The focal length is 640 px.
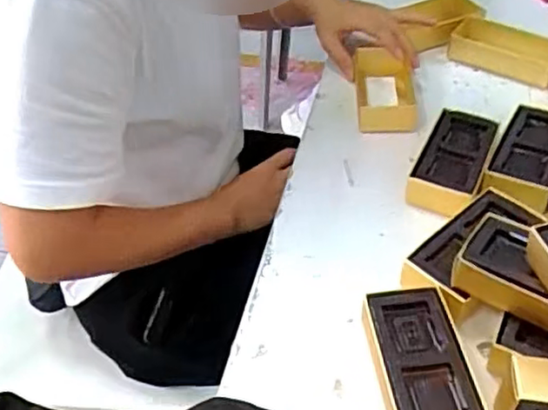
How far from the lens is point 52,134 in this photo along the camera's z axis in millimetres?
503

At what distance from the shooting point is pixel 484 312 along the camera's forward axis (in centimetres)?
48.0

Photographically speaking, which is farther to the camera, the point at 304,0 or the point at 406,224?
the point at 304,0

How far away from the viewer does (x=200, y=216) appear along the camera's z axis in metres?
0.66

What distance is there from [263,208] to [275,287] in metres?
0.17

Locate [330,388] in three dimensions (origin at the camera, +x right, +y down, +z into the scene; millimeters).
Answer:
(39, 126, 443)

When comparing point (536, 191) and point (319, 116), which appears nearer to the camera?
point (536, 191)

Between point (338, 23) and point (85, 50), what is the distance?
13.28 inches

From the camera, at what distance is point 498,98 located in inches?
27.95

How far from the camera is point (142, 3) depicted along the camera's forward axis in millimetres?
597

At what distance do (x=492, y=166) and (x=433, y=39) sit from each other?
0.24 m

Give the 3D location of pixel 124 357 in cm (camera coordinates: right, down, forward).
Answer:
(-17.8, 18.2, 76.2)

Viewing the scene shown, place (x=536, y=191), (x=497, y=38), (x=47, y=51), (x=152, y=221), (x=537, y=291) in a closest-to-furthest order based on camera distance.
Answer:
(x=537, y=291) → (x=47, y=51) → (x=536, y=191) → (x=152, y=221) → (x=497, y=38)

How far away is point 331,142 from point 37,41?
0.29 m

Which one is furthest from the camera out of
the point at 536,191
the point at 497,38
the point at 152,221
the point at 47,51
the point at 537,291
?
the point at 497,38

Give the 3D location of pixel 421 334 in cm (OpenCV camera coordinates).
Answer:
(10.1, 8.9, 44.3)

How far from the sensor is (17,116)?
1.615 ft

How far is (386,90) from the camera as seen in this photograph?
70.0cm

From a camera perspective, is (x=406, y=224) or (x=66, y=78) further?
(x=406, y=224)

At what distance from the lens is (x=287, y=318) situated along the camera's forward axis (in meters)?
0.48

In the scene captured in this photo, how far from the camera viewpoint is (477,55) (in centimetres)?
72.5

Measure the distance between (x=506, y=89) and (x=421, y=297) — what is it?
34.6cm

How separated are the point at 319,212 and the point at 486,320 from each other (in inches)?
6.50
